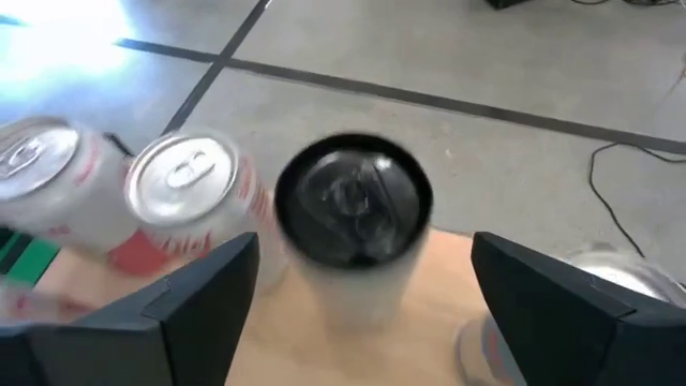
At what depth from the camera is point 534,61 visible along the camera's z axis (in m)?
1.794

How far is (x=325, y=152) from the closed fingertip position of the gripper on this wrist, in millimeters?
43

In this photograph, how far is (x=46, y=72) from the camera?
77.57 inches

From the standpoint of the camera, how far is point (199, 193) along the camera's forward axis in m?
0.160

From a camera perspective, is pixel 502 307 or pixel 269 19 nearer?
pixel 502 307

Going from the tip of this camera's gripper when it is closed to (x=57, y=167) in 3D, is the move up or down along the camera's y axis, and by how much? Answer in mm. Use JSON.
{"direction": "up", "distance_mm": 31}

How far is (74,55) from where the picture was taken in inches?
80.11

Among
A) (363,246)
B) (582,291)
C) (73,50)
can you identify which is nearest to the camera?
(582,291)

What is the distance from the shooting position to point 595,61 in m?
1.769

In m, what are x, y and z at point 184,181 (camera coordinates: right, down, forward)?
(-0.073, -0.005, 0.163)

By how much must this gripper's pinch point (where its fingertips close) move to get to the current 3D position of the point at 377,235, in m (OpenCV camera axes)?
(0.002, -0.004, 0.005)

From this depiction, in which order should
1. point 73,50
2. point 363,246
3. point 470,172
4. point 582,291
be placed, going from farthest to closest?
1. point 73,50
2. point 470,172
3. point 363,246
4. point 582,291

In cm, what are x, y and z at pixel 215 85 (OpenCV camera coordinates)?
(-65.5, -56.6, 183.6)

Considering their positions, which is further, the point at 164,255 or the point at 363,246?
the point at 164,255

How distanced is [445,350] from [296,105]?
161.4 centimetres

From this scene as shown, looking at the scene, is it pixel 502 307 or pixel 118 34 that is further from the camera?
pixel 118 34

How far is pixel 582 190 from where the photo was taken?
1.408 meters

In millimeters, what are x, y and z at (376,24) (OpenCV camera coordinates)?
(217, -977, 2014)

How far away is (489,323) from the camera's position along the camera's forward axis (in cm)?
17.2

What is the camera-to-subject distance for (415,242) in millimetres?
114

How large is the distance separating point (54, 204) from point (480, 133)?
163.7 centimetres

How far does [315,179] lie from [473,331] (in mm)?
165

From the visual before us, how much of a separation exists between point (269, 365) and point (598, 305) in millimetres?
222

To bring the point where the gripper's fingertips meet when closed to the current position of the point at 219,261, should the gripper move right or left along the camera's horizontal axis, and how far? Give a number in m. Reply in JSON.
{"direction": "left", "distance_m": 0.039}

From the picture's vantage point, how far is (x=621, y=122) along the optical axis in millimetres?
1571

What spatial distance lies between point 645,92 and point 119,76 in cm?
272.0

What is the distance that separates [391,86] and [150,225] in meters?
1.733
